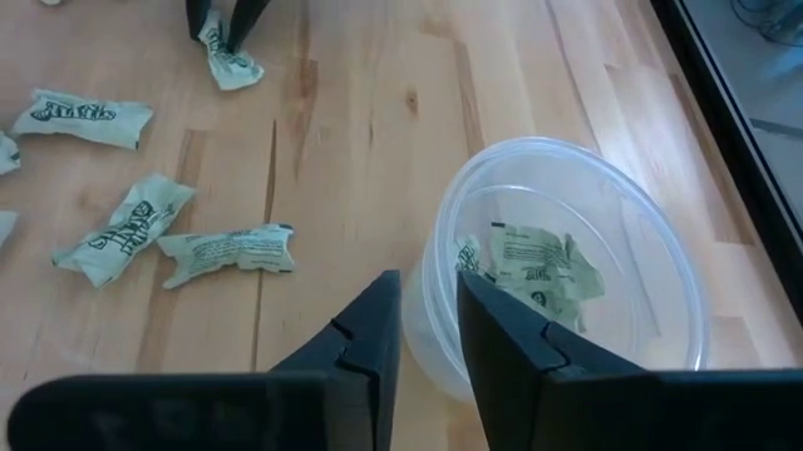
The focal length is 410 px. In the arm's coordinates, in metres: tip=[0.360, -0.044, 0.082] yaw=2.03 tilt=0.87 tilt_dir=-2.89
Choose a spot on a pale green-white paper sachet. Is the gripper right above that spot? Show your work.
Pale green-white paper sachet: at (252, 249)
Spot straight below the gripper: (373, 354)
Offset right in the image ≈ -0.059 m
Offset up in the image ≈ 0.039 m
Image right, in the arm's axes = (cos(yaw), sin(yaw)) = (cos(2.03), sin(2.03)) = (-0.443, 0.896)
Image up, in the arm's axes = (-sin(yaw), cos(yaw)) = (-0.896, -0.443)
Move = offset right × image right + offset up × image up = -0.059 × (-0.443, 0.896) + 0.039 × (-0.896, -0.443) = (-0.009, -0.070) m
New position = tip + move = (0.360, -0.044) + (-0.009, -0.070) = (0.351, -0.114) m
Length of the move = √((-0.009)² + (-0.070)²) = 0.071 m
Lined up (within 0.02 m)? 0.071 ≥ 0.02, so no
